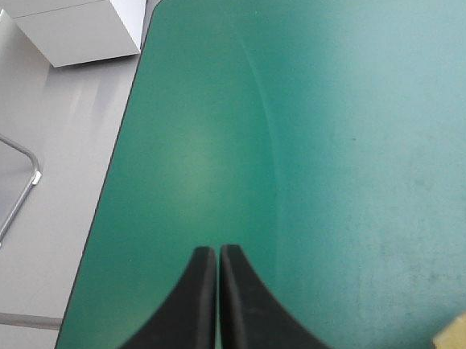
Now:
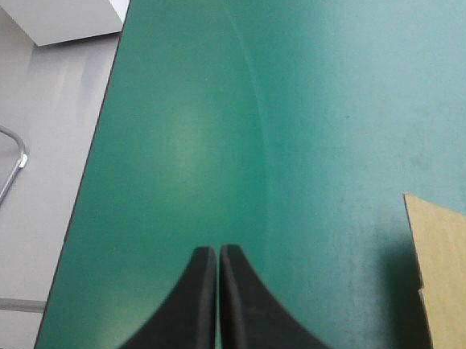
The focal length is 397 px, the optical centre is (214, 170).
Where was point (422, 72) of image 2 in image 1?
[425, 98]
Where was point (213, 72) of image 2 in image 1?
[227, 95]
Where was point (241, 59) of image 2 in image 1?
[253, 83]
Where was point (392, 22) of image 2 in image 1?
[396, 51]
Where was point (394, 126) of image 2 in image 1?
[399, 148]
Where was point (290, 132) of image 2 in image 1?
[300, 152]
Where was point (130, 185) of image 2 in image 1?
[147, 200]
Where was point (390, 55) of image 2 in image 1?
[395, 82]
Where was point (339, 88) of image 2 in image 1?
[346, 111]
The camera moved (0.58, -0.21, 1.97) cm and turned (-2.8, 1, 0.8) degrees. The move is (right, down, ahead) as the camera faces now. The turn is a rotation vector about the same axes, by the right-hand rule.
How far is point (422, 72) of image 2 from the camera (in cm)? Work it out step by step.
Match in image 1: (425, 98)
Lens distortion: small
Corrected for the turn = (425, 98) rotated by (2.8, -1, -0.8) degrees = (417, 76)
Shift in x = 417 - 422 = -5 px, too small to triangulate
Depth by eye ≈ 34.4 cm
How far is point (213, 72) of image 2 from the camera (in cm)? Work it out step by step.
Match in image 1: (227, 95)
Lens distortion: small
Corrected for the turn = (227, 95) rotated by (2.8, -1, -0.8) degrees = (219, 75)
Shift in x = 219 - 213 = 6 px, too small to triangulate
Depth by eye ≈ 39.3 cm
